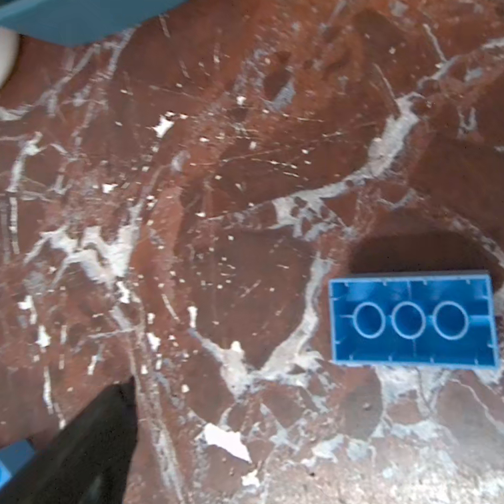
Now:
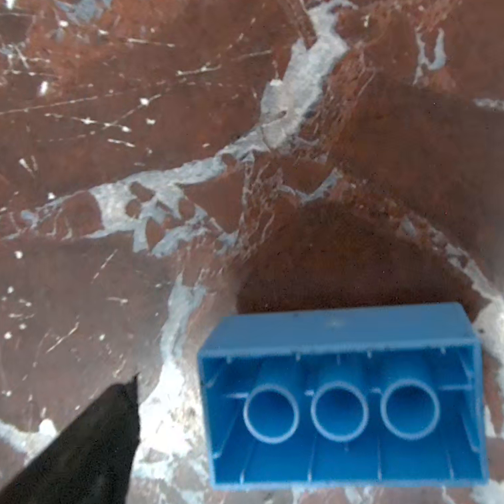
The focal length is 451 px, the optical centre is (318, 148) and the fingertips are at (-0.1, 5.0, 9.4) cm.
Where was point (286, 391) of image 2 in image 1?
[377, 306]
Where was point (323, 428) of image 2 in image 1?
[399, 330]
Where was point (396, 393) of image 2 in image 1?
[442, 310]
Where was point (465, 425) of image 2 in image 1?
[484, 331]
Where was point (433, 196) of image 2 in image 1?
[471, 205]
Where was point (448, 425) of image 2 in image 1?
[474, 331]
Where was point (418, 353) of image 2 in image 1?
[454, 284]
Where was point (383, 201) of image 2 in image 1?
[440, 208]
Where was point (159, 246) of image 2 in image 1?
[307, 234]
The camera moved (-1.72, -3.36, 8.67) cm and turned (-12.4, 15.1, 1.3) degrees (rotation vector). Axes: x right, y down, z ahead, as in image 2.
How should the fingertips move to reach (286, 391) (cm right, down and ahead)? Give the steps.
Same point in image 1: (377, 306)
Lens distortion: small
Corrected for the turn = (377, 306) rotated by (12.4, -15.1, -1.3) degrees = (259, 202)
Shift in y = 202 - 391 = -189 px
Pixels from centre = 202 - 148 = 54 px
Depth = (focal length * move down - pixels from centre * move ahead) / shift = (451 * (-3.36) - 54 * 8.67) / (-189) = (-1515.36 - 468.18) / (-189) = -1983.54 / (-189) = 10.5 cm
Right of the camera: about -0.7 cm
Down from the camera: about 5.3 cm
From the fingertips = (right, down, depth) - fingertips = (-0.7, 5.3, 10.5) - (-0.1, 5.0, 9.4) = (-0.6, 0.3, 1.1) cm
Would closing now pinch that exact spot? maybe
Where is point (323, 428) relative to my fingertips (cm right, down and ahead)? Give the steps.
Same point in image 1: (399, 330)
Lens distortion: small
Corrected for the turn = (399, 330) rotated by (12.4, -15.1, -1.3) degrees = (280, 222)
Shift in y = 222 - 428 = -206 px
Pixels from centre = 222 - 148 = 74 px
Depth = (focal length * move down - pixels from centre * move ahead) / shift = (451 * (-3.36) - 74 * 8.67) / (-206) = (-1515.36 - 641.58) / (-206) = -2156.94 / (-206) = 10.5 cm
Right of the camera: about 0.1 cm
Down from the camera: about 6.1 cm
From the fingertips = (right, down, depth) - fingertips = (0.1, 6.1, 10.5) - (-0.1, 5.0, 9.4) = (0.2, 1.1, 1.1) cm
Would closing now pinch that exact spot? maybe
